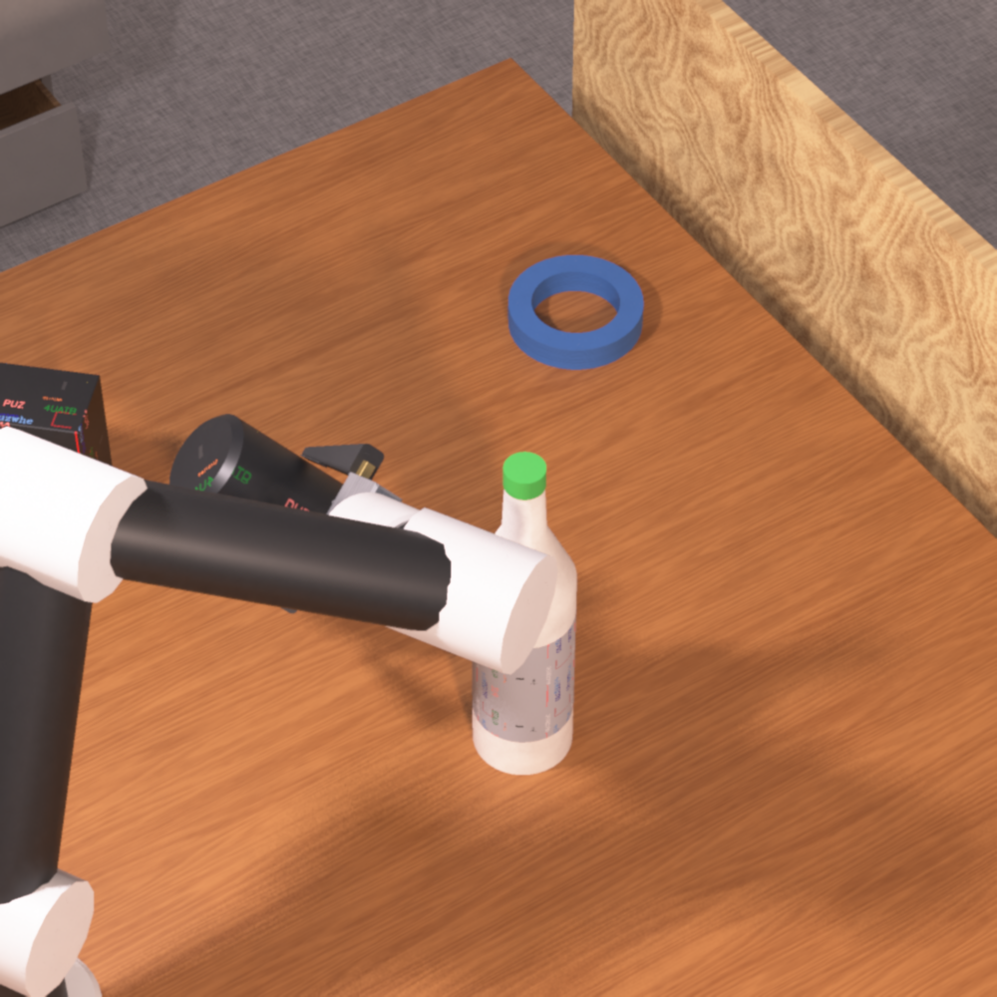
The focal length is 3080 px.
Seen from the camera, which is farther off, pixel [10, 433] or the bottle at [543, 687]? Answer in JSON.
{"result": "bottle at [543, 687]"}
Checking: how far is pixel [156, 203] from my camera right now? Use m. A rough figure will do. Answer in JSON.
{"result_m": 4.0}
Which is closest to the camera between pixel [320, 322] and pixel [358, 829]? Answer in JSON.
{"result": "pixel [358, 829]"}
